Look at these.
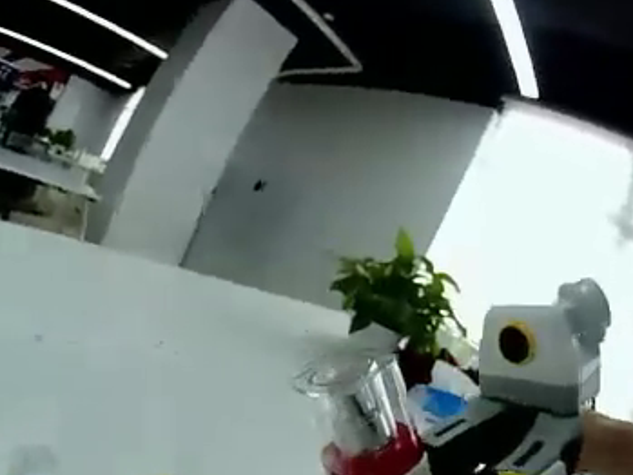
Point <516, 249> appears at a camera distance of 7.2 feet.
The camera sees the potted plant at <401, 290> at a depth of 3.3 feet.
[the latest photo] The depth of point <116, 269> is 2.7 feet.
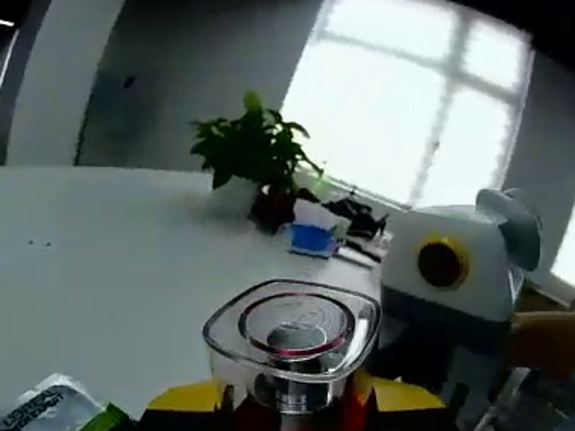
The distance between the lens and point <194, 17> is 8.1 feet.
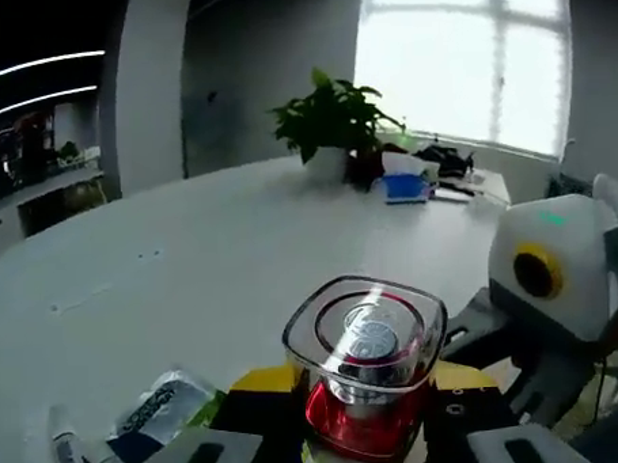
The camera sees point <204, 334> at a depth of 0.9 feet.
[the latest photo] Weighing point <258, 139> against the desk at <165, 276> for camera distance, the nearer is the desk at <165, 276>.
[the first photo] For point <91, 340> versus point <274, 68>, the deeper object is point <274, 68>.
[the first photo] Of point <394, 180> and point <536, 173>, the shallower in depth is point <536, 173>.
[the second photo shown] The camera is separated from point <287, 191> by 3.3 feet.
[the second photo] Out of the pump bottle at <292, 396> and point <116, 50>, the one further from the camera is point <116, 50>.
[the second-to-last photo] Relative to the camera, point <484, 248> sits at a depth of 0.4 feet.
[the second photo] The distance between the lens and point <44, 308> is 0.9 feet.
